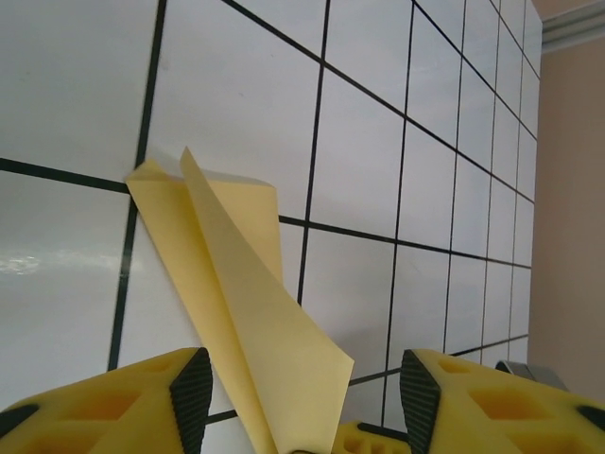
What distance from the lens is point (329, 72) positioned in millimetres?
234

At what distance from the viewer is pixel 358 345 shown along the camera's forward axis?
25.7cm

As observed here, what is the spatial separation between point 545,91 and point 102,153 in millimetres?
737

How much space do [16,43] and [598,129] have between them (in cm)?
73.6

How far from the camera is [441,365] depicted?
0.08m

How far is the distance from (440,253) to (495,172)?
0.576 feet

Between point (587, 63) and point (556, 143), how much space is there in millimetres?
136

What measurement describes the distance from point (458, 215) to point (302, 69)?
233 millimetres

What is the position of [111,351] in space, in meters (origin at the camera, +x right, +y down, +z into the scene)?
(-0.074, 0.047, 0.144)

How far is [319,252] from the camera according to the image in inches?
8.98

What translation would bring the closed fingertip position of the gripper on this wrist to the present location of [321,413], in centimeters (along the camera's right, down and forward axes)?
(0.8, 4.5, 6.6)

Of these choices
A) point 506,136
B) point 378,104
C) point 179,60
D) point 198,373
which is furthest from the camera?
point 506,136

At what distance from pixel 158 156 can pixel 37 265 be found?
0.06 m

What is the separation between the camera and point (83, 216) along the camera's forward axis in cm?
13.7

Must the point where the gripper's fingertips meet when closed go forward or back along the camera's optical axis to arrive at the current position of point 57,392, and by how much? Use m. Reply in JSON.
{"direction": "back", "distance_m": 0.025}

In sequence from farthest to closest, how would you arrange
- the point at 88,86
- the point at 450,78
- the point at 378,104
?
the point at 450,78, the point at 378,104, the point at 88,86

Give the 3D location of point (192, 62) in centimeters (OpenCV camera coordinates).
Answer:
(-4.9, -7.5, 16.8)

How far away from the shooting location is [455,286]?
369mm

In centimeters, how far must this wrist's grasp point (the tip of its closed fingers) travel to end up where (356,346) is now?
17.3

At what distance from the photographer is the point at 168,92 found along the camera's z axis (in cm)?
16.0

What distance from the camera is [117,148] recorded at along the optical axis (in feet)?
0.48

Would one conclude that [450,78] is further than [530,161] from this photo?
No

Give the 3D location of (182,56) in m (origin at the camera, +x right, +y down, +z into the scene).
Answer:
(-0.052, -0.076, 0.164)

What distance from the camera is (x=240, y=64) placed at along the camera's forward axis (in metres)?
0.19

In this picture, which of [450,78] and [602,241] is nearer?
[450,78]

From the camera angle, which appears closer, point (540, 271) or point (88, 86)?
point (88, 86)

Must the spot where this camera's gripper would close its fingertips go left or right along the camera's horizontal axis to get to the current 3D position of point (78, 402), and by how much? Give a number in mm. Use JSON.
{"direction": "left", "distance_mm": 41}
